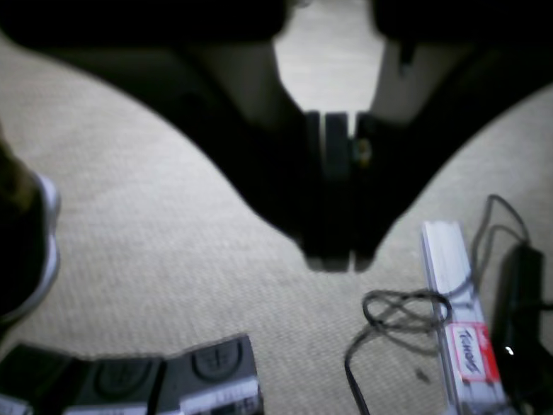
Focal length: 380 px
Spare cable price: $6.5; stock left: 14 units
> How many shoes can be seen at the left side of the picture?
One
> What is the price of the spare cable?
$6.5
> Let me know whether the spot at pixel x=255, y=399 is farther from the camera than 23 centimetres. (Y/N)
Y
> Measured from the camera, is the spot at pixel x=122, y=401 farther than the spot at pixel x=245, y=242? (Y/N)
N
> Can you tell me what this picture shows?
A dark gripper hangs over a beige, fabric-like surface with dark boxes at the lower left, part of a shoe at the left edge, and a long white object with a red label near a tangled dark cable on the right.
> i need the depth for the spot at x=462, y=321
51.0 centimetres
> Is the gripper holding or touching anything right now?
No, it looks empty
